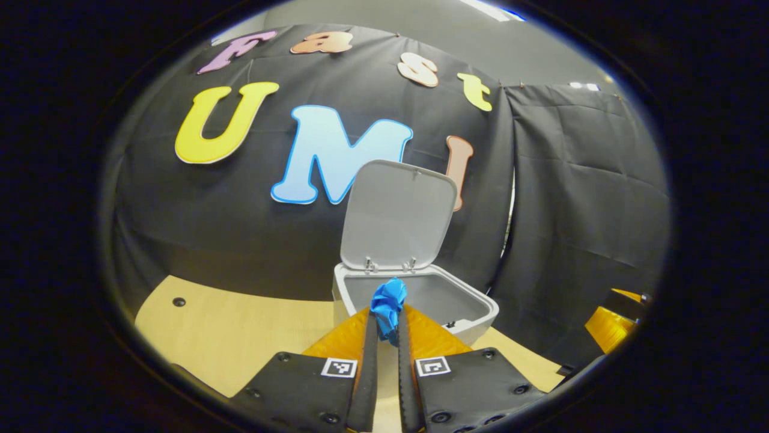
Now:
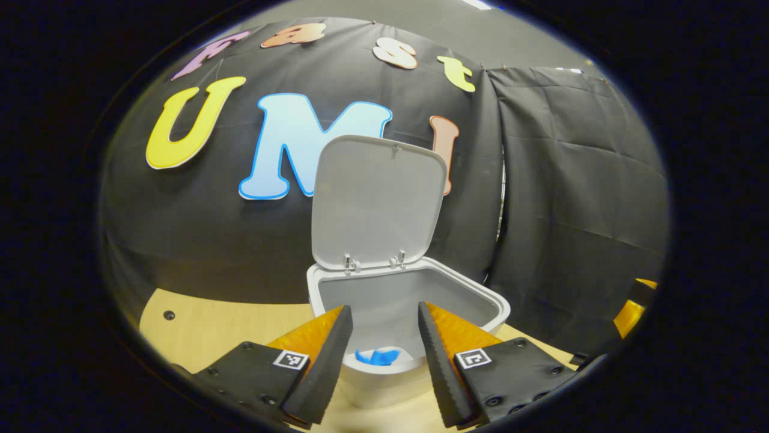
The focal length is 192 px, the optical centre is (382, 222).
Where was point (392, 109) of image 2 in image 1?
[412, 128]
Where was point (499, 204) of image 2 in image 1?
[506, 221]
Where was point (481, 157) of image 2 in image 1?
[493, 175]
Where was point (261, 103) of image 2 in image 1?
[294, 113]
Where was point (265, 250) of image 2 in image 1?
[288, 248]
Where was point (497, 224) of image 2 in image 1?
[503, 239]
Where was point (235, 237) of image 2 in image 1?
[261, 234]
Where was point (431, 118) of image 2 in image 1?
[448, 138]
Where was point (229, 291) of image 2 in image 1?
[247, 283]
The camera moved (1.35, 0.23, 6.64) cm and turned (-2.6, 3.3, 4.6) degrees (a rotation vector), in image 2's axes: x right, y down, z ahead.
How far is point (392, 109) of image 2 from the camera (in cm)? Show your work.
Same point in image 1: (412, 128)
Lens distortion: too large to triangulate
Estimated depth ≈ 53.8 cm
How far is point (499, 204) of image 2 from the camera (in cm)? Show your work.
Same point in image 1: (506, 221)
Lens distortion: too large to triangulate
Estimated depth ≈ 83.3 cm
